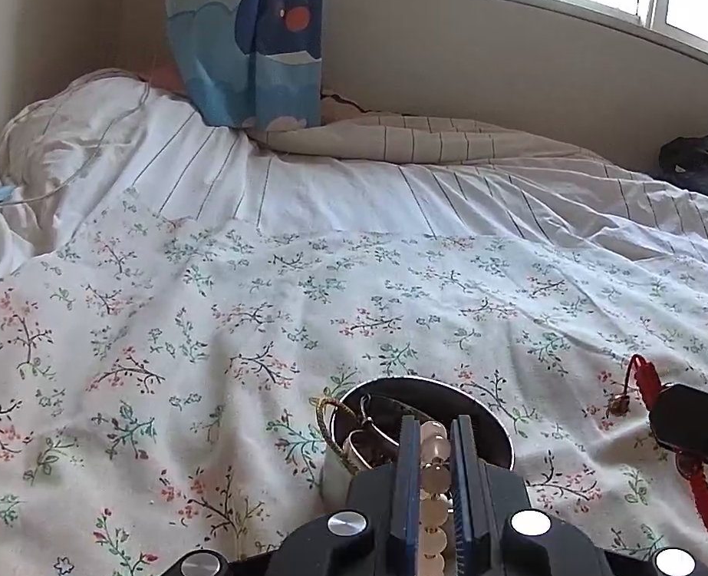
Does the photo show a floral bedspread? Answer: Yep
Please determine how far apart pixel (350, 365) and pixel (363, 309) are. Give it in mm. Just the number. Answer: 93
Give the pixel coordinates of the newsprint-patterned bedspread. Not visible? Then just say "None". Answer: None
